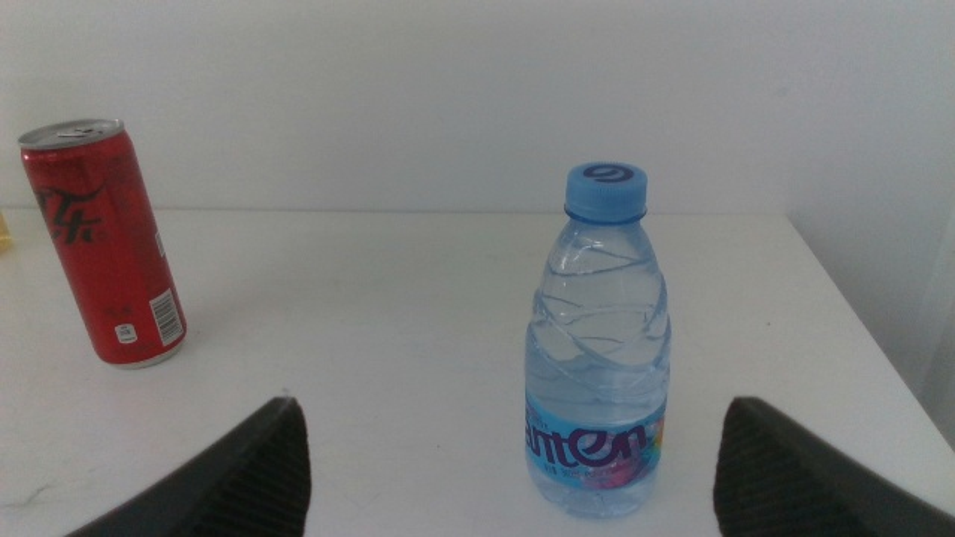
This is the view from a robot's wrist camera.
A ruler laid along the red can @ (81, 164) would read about 154 millimetres.
